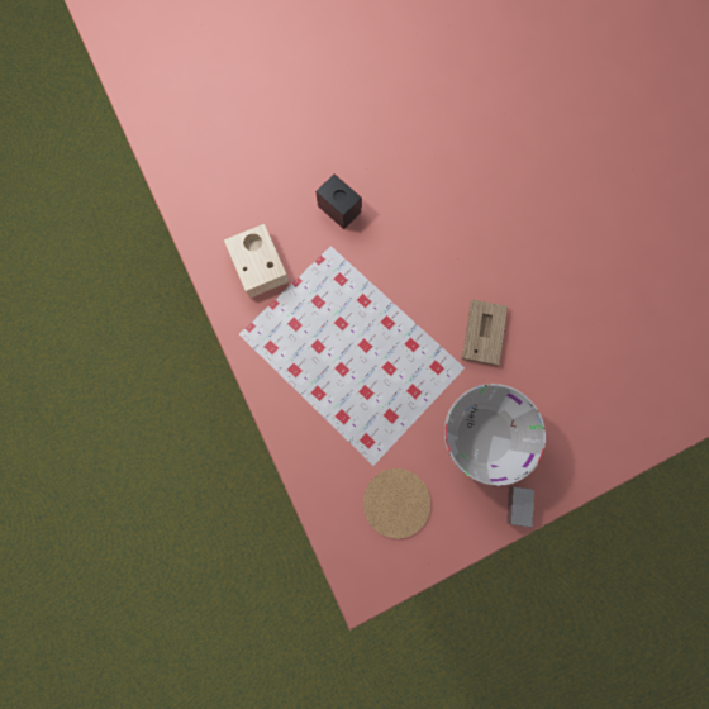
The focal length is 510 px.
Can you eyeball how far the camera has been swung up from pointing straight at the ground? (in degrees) 12 degrees.
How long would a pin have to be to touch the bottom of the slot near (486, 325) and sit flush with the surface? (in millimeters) 11 mm.
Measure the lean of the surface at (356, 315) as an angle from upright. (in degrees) 90 degrees.
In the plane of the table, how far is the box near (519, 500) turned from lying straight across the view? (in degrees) 83 degrees.
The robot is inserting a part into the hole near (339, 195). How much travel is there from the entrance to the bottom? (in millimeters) 6 mm.
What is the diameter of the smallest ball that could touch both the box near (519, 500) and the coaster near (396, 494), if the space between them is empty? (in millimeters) 115 mm.
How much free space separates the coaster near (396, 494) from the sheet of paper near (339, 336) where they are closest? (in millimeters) 14 mm.
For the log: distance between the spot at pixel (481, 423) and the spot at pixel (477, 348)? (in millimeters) 116 mm.
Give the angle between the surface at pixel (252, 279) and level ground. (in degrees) 1 degree.
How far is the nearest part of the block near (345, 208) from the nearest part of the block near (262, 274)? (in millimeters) 96 mm.
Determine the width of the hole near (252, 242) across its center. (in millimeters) 31 mm.
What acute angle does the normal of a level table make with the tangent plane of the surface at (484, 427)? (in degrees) 90 degrees.
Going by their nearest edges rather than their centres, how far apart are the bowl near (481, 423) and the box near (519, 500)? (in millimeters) 22 mm.
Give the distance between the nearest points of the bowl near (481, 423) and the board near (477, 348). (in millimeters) 54 mm.
